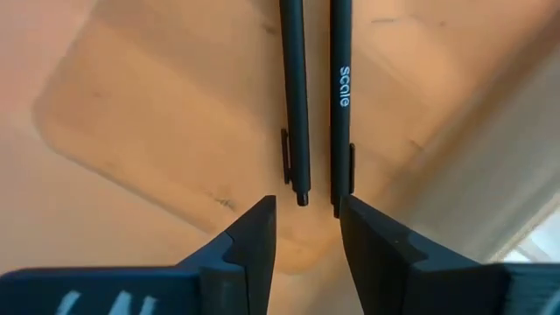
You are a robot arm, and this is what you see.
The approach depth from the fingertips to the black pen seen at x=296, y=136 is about 4.3cm.
